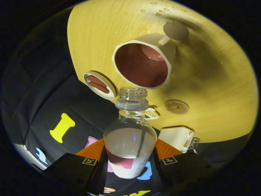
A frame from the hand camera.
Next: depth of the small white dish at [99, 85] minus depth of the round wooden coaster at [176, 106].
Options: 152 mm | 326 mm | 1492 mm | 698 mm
152 mm
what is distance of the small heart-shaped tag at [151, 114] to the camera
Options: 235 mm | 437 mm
437 mm
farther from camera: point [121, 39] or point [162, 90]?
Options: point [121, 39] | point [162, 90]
point [162, 90]
